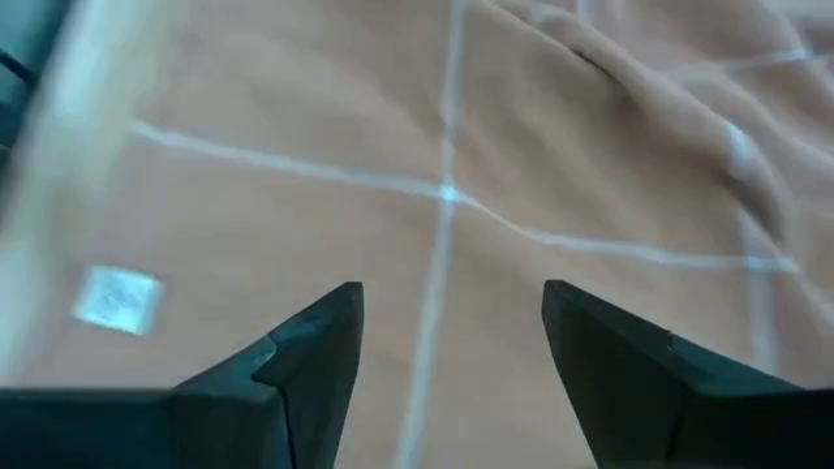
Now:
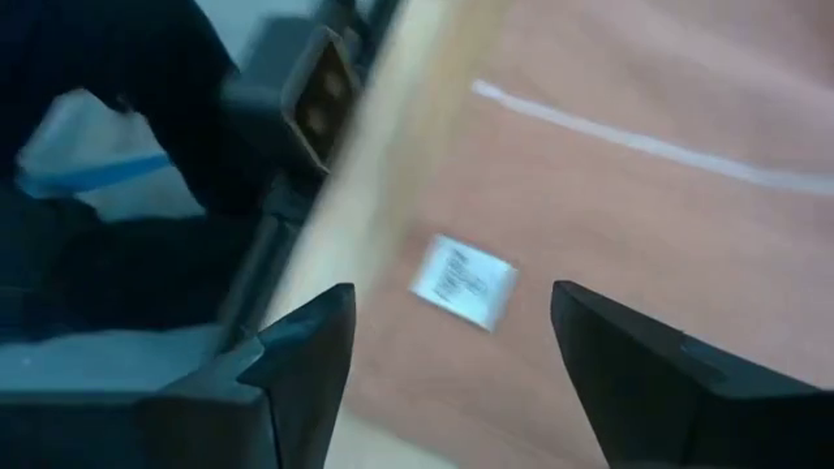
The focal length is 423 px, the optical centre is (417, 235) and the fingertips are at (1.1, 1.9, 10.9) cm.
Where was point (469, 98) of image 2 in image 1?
[130, 137]
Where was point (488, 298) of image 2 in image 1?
[140, 311]
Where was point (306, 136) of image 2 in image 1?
out of view
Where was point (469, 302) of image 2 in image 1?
[125, 317]
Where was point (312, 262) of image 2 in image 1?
out of view
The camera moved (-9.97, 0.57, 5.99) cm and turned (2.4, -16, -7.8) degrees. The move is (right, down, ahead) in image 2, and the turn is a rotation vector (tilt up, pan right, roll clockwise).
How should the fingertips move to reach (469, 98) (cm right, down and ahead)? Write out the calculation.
Match in image 1: (130, 137)
Lens distortion: small
Without the rotation = (130, 137) rotated by (-2.4, 16, 7.8) degrees = (292, 141)
Parallax in x = 292 - 469 = -177 px
Pixels from centre = 292 - 417 = -125 px
Depth = (focal length * move right - pixels from centre * move ahead) / parallax = (423 * (-9.97) - (-125) * 5.99) / (-177) = (-4217.31 - (-748.75)) / (-177) = -3468.56 / (-177) = 19.6 cm
Right of the camera = (x - centre x) * depth / focal length = (469 - 417) * 19.6 / 423 = 2.4 cm
Down from the camera = (y - centre y) * depth / focal length = (98 - 235) * 19.6 / 423 = -6.3 cm
Offset = (right, down, depth) - fingertips = (2.4, -6.3, 19.6) - (1.1, 1.9, 10.9) = (1.3, -8.2, 8.7) cm
Between the fingers? no
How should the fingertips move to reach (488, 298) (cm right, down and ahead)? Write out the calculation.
Match in image 1: (140, 311)
Lens distortion: small
Without the rotation = (140, 311) rotated by (-2.4, 16, 7.8) degrees = (277, 292)
Parallax in x = 277 - 488 = -211 px
Pixels from centre = 277 - 417 = -140 px
Depth = (focal length * move right - pixels from centre * move ahead) / parallax = (423 * (-9.97) - (-140) * 5.99) / (-211) = (-4217.31 - (-838.6)) / (-211) = -3378.71 / (-211) = 16.0 cm
Right of the camera = (x - centre x) * depth / focal length = (488 - 417) * 16.0 / 423 = 2.7 cm
Down from the camera = (y - centre y) * depth / focal length = (298 - 235) * 16.0 / 423 = 2.4 cm
Offset = (right, down, depth) - fingertips = (2.7, 2.4, 16.0) - (1.1, 1.9, 10.9) = (1.6, 0.5, 5.1) cm
Between the fingers? no
